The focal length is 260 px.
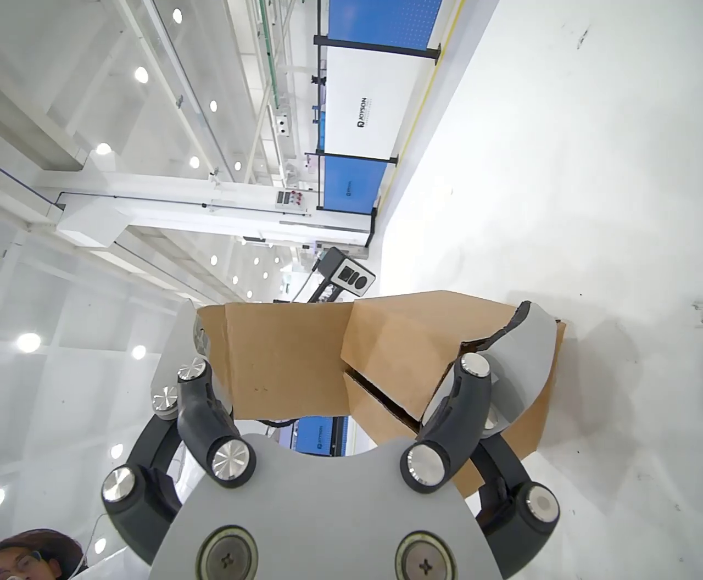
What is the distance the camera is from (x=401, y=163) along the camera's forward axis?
325.5cm

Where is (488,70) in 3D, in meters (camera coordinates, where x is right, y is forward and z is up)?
(0.143, 0.239, 0.206)

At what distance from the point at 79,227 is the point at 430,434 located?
4.30 metres

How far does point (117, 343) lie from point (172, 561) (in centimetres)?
508.3

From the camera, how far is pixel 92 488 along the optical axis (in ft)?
10.44

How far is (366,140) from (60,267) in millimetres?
4142

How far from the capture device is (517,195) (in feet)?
0.62

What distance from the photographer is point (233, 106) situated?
443.3cm

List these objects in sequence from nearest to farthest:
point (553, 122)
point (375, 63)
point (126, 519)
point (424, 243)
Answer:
point (126, 519) < point (553, 122) < point (424, 243) < point (375, 63)

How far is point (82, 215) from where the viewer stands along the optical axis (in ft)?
9.84

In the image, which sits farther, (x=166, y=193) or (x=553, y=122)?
(x=166, y=193)

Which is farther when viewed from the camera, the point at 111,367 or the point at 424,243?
the point at 111,367

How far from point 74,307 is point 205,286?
2029 mm

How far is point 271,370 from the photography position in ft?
0.57

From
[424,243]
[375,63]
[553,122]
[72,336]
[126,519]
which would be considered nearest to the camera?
[126,519]

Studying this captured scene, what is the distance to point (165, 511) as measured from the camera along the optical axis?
0.06 metres

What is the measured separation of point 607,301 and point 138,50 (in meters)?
5.01

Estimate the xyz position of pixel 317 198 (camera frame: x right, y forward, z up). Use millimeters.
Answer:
(-408, 4325, 1375)

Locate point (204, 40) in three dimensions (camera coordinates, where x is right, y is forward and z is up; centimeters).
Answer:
(-201.7, 365.7, 358.9)

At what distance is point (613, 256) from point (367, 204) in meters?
4.33

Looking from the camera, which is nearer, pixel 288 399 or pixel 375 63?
pixel 288 399

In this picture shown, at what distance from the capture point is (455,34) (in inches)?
75.16

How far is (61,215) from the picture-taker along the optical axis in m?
2.90
